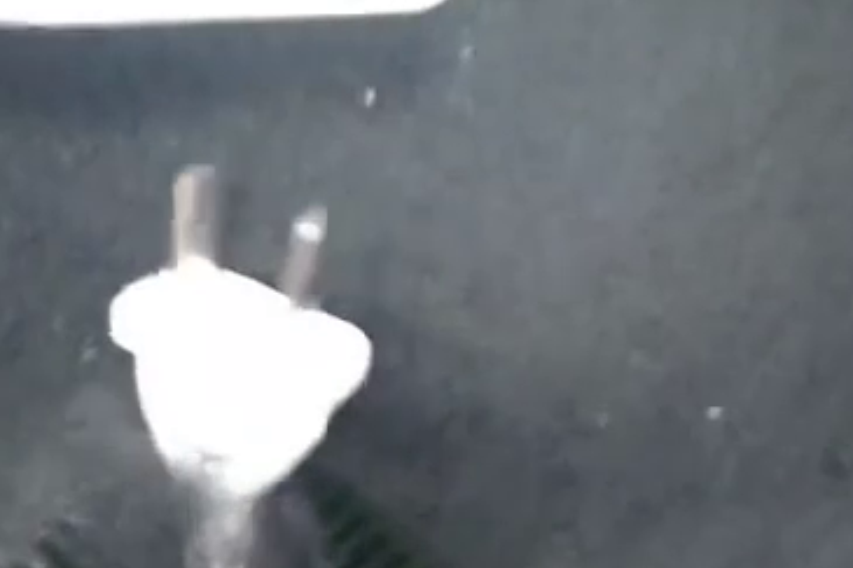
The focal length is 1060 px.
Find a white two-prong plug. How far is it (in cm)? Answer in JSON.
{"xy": [246, 370], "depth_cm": 11.0}
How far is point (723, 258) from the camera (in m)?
0.107
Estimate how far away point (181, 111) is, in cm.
10.2
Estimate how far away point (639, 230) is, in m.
0.106
